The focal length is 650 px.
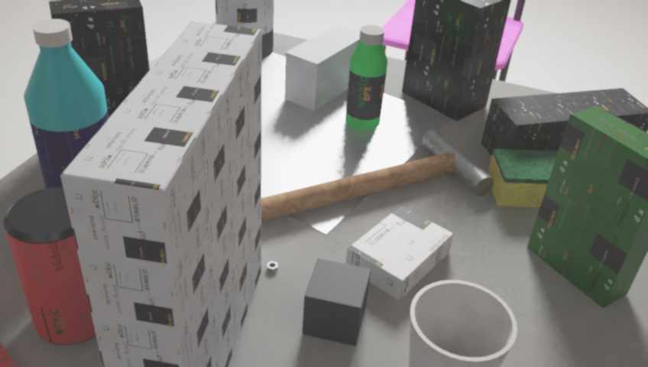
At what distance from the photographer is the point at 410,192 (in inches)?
29.64

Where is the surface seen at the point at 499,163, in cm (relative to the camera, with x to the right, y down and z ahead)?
(19.8, -2.3, 74.1)

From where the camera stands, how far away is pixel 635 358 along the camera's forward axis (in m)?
0.576

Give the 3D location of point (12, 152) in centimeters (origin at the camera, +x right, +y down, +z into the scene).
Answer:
(-110.2, -11.0, 231.7)

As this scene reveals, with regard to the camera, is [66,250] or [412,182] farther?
[412,182]

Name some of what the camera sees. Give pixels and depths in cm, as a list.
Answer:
- box [596, 206]: 59.4 cm
- hammer [383, 180]: 73.4 cm
- can [50, 267]: 49.4 cm
- bottle [367, 79]: 81.1 cm

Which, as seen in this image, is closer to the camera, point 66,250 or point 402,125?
point 66,250

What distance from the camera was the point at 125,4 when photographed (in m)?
0.716

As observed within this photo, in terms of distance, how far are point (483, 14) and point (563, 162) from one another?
0.269 meters

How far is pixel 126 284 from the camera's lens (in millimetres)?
370

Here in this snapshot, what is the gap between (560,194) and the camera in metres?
0.626

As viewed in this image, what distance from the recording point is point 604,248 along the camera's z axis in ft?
1.969

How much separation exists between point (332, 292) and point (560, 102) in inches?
16.82

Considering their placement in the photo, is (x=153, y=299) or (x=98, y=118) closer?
(x=153, y=299)

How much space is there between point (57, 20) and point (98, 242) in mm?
300

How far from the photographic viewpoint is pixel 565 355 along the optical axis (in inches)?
22.59

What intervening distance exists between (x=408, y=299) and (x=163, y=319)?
0.963ft

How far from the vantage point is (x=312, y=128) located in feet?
2.792
